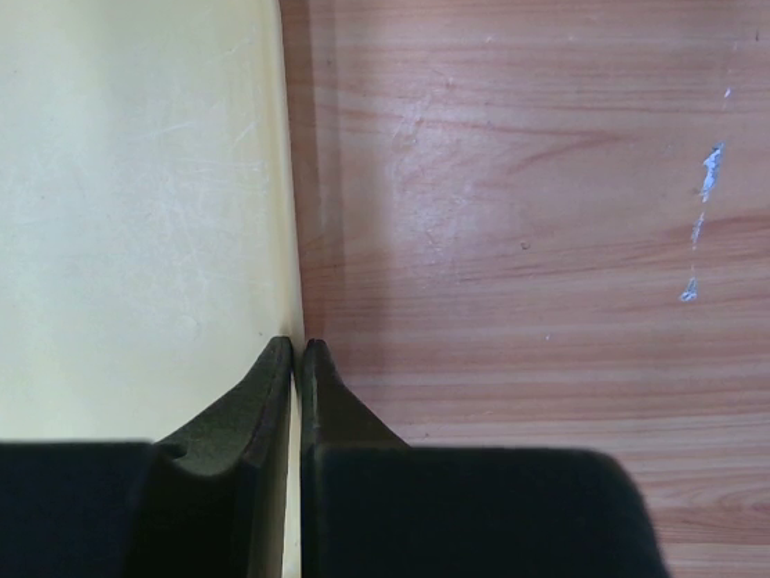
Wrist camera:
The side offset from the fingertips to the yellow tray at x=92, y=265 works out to 0.057 meters to the left.
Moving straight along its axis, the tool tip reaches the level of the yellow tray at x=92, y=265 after 0.017 meters.
